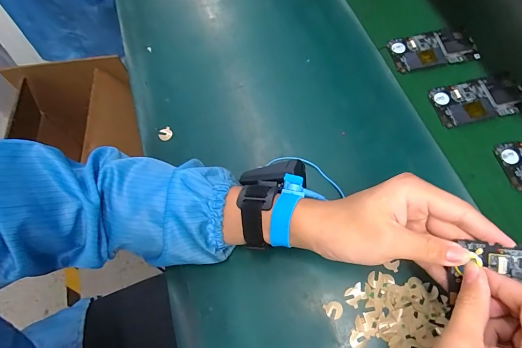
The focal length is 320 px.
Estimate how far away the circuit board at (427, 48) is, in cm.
46.4
